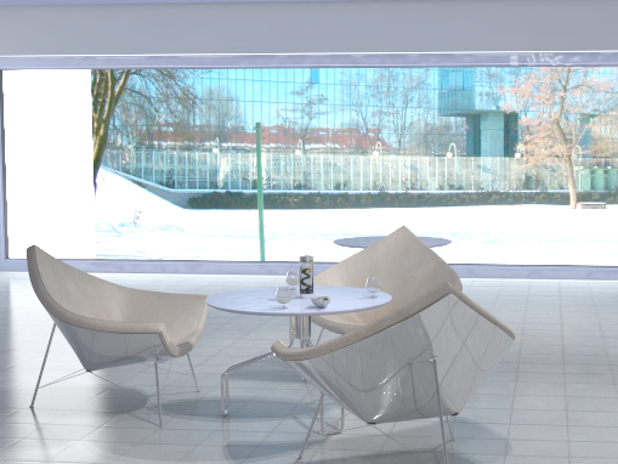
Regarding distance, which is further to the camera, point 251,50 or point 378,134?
point 378,134

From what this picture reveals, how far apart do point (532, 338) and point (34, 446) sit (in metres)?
3.27

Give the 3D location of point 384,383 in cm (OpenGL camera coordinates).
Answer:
(27, -53, -379)

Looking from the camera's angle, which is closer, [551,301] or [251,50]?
[551,301]

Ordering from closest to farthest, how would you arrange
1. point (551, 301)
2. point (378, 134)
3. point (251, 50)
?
point (551, 301), point (251, 50), point (378, 134)

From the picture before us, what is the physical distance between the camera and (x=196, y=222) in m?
11.8

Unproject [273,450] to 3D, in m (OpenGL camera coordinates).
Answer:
(-0.14, -0.87, -4.35)

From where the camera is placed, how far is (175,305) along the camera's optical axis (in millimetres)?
5418

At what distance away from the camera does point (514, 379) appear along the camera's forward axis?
5.49 m

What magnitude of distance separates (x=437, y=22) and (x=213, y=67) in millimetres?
2111

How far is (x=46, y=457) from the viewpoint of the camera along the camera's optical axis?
4.35 metres

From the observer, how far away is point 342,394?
3.85 meters

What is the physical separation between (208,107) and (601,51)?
4.43 meters

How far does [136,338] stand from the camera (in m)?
4.65

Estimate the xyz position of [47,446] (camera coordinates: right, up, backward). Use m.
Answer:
(-1.05, -0.87, -4.51)

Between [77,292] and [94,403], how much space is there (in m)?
0.53

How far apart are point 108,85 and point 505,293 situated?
5.41 meters

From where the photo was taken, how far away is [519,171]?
11.0 metres

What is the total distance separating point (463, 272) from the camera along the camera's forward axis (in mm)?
9597

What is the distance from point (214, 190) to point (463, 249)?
2752mm

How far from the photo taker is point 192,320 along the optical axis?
5325 millimetres

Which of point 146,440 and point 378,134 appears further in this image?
point 378,134

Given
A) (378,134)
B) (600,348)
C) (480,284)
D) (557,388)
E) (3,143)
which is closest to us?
(557,388)
